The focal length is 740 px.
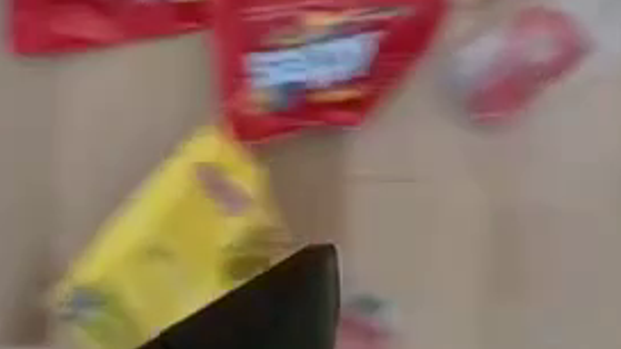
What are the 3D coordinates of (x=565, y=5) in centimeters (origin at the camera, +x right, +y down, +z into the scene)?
(8.7, -5.8, 24.0)

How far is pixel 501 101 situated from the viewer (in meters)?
0.242

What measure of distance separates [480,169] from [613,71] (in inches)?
2.27

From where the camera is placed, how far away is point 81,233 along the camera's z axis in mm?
255

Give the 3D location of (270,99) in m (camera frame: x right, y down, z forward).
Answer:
(-0.011, -0.024, 0.237)

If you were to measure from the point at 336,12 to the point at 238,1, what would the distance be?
0.031 meters

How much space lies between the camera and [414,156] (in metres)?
0.246

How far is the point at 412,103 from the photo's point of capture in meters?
0.246

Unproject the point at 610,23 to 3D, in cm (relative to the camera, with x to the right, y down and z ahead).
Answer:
(10.3, -5.2, 23.9)

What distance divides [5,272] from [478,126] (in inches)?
6.25

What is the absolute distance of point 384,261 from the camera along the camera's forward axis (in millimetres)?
248

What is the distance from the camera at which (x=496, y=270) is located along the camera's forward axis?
24.5 centimetres

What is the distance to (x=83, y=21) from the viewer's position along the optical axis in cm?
24.6

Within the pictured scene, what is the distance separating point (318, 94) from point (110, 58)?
6.9 cm

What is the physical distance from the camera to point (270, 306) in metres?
0.084

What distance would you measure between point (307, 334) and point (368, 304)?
16.1cm

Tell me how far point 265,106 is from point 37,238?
8.5 cm

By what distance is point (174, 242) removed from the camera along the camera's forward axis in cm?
23.7
